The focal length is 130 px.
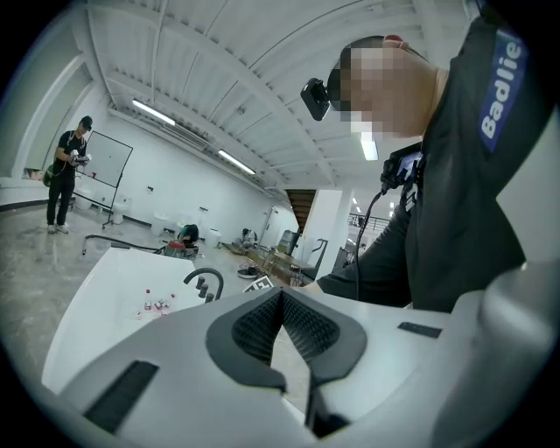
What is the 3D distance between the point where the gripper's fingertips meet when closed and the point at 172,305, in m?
1.47

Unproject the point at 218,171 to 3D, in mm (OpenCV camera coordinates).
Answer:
(-2249, -1900, 4331)

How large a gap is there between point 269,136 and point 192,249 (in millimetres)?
3022

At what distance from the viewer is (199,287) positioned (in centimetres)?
78.5

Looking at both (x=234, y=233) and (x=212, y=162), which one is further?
(x=234, y=233)

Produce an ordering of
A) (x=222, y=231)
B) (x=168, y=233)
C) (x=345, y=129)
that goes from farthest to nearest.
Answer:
1. (x=222, y=231)
2. (x=168, y=233)
3. (x=345, y=129)

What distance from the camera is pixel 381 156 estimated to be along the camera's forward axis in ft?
6.12

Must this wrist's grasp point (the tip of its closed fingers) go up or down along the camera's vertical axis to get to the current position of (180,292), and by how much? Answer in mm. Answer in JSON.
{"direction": "down", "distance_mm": 603}

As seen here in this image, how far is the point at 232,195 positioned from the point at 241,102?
11.565 feet

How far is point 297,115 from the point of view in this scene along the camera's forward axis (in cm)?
179.6

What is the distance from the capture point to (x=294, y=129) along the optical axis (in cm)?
190.3

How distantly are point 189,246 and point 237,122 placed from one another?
2938mm

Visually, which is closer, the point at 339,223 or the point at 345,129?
the point at 345,129

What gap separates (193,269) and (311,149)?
264.7 cm

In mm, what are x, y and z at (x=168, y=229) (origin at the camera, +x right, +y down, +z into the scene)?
(-3580, 199, 3472)

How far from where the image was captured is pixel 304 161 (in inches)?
112.27

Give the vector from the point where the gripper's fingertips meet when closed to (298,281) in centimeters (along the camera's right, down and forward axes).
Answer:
(39.9, 123.9, 267.3)

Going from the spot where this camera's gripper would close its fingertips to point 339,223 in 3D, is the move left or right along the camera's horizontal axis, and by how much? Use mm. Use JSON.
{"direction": "right", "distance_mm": 1362}

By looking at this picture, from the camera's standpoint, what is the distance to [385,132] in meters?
1.40

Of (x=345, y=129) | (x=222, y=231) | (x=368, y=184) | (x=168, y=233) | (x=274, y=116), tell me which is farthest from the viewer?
(x=222, y=231)

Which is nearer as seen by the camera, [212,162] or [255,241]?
[212,162]

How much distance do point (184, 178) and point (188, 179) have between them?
0.15 meters

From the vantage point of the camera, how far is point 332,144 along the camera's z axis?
2.18m

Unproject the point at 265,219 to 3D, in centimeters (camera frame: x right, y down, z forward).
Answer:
(-69.1, -19.8, 604.2)

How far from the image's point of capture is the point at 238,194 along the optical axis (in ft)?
16.68

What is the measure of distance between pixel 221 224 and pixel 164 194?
2.25 meters

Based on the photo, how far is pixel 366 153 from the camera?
1625 millimetres
